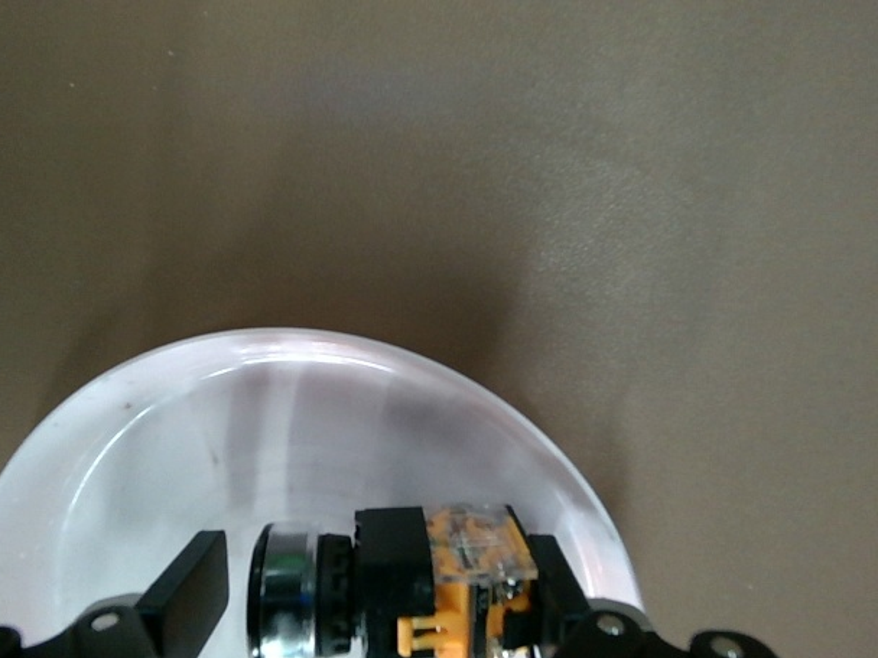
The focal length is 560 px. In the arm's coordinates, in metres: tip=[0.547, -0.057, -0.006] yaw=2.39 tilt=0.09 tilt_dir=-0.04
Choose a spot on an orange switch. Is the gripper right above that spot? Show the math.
Orange switch: pixel (439, 583)
Going straight down, the gripper lands at: (382, 551)
Error right in the image ≈ 0.017 m
Error up in the image ≈ 0.014 m (as if seen from straight overhead; perspective puts the point's pixel below the landing spot)
Image right, in the arm's axes = (cos(yaw), sin(yaw)) = (cos(2.39), sin(2.39)) = (-0.731, 0.683)
Image up, in the arm's axes = (-sin(yaw), cos(yaw)) = (-0.683, -0.731)
Move = error right × image right + error up × image up = 0.017 × (-0.731, 0.683) + 0.014 × (-0.683, -0.731) = (-0.022, 0.001) m
Goal = tip + move = (0.547, -0.057) + (-0.022, 0.001) = (0.525, -0.056) m
Distance to move = √((-0.022)² + 0.001²) = 0.022 m
Lined up (within 0.02 m)? 0.022 ≥ 0.02, so no
